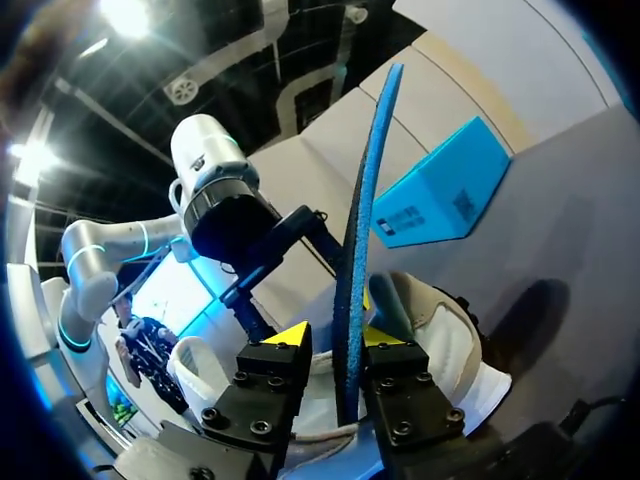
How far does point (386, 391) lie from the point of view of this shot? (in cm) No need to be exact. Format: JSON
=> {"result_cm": 6}
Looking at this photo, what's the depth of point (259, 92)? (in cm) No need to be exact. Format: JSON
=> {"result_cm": 345}
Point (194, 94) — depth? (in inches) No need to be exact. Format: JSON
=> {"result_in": 99}
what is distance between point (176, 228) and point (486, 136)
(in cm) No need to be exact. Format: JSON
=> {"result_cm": 87}
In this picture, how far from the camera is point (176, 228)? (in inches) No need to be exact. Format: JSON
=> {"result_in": 20}
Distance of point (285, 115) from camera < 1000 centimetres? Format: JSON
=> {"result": true}
